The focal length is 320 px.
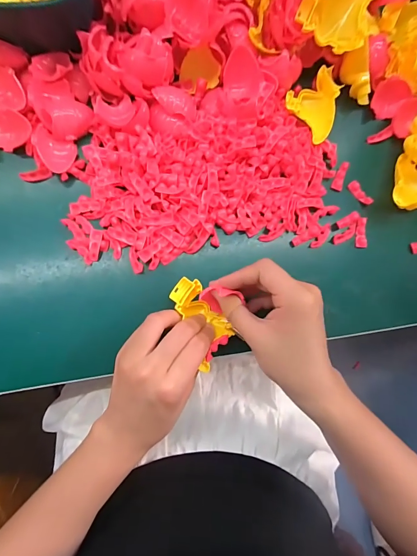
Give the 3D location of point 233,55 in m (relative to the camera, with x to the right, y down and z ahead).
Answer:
(0.023, -0.208, 0.300)

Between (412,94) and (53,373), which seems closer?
(412,94)

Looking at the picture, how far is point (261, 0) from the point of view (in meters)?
0.304

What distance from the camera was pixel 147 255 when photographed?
0.299 meters

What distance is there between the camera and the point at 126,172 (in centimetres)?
30.4

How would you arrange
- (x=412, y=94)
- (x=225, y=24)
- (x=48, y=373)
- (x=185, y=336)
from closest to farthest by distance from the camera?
(x=185, y=336) → (x=225, y=24) → (x=412, y=94) → (x=48, y=373)

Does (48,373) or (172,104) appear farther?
(48,373)

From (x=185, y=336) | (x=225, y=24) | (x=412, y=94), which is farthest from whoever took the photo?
(x=412, y=94)

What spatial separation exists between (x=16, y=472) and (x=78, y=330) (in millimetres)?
235

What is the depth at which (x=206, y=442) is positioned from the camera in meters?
0.344

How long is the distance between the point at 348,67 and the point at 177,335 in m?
0.323

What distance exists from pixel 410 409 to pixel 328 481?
1060 mm

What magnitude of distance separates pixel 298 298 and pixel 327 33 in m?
0.267

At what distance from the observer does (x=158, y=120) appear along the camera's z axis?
1.014 feet

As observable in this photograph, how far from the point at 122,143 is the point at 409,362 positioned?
1.288 m

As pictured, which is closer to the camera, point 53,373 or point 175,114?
point 175,114

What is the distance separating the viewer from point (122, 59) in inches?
11.46

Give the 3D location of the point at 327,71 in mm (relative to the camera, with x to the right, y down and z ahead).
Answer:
(119, -207, 319)

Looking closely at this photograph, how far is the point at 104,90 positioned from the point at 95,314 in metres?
0.336

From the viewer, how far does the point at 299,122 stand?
322 millimetres

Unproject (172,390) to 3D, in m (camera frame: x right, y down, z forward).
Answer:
(-0.026, 0.083, 0.236)

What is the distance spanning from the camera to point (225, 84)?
0.314 m

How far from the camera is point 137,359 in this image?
0.249 m
